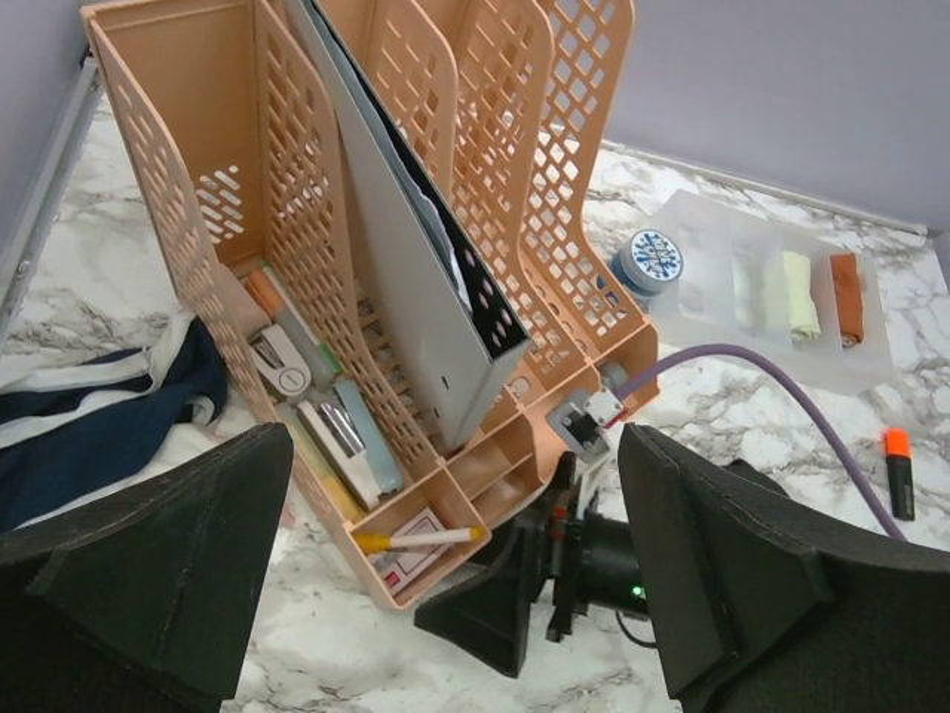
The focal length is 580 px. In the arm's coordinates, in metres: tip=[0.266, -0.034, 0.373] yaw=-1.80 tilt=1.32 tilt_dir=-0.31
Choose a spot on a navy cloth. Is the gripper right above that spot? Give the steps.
Navy cloth: at (51, 468)
Going straight down, the gripper lands at: (330, 567)
Gap right in the image ≈ -0.203 m
Gap up in the image ≈ 0.057 m
Image right, in the arm's axes = (cos(yaw), sin(yaw)) = (cos(-1.80), sin(-1.80)) = (-0.227, -0.974)
Image up, in the arm's axes = (-sin(yaw), cos(yaw)) = (0.974, -0.227)
Move = gap right × image right + gap up × image up = -0.203 × (-0.227, -0.974) + 0.057 × (0.974, -0.227) = (0.102, 0.185) m
New position = tip + move = (0.266, -0.034) + (0.102, 0.185) = (0.368, 0.151) m
Distance to move = √(0.102² + 0.185²) = 0.211 m
Lined up (within 0.02 m)? 0.211 ≥ 0.02, so no
